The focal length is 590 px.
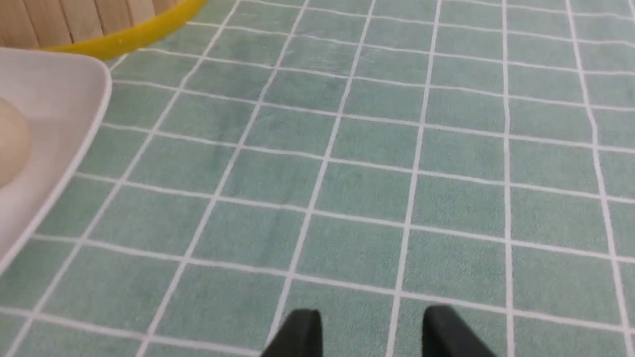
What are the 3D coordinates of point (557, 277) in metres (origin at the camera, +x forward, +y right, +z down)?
(0.261, 0.107, 0.045)

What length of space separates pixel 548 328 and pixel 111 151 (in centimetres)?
23.2

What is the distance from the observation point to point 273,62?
0.385m

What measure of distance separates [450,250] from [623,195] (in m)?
0.101

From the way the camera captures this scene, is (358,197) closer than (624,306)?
No

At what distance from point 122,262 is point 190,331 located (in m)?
0.050

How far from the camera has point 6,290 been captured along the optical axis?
257 millimetres

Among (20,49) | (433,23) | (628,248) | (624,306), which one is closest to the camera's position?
(624,306)

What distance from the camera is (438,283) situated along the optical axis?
0.850 feet

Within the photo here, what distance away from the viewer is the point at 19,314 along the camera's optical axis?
0.817 ft

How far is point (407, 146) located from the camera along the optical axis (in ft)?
1.072

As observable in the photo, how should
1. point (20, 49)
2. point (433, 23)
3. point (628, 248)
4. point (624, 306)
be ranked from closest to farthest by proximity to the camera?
point (624, 306) < point (628, 248) < point (20, 49) < point (433, 23)

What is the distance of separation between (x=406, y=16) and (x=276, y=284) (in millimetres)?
248

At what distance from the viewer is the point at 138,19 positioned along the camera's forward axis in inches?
15.14

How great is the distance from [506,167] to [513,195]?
0.83 inches

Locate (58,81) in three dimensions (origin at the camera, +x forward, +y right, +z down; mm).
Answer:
(338, -142, -53)

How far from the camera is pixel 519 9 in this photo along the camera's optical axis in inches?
17.24

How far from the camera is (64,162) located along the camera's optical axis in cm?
29.9

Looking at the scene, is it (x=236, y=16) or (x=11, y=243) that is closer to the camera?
(x=11, y=243)

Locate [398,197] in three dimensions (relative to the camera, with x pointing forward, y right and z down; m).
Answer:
(0.298, 0.041, 0.010)

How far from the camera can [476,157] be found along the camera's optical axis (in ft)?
1.048

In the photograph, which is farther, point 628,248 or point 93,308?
point 628,248

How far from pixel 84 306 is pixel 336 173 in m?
0.134
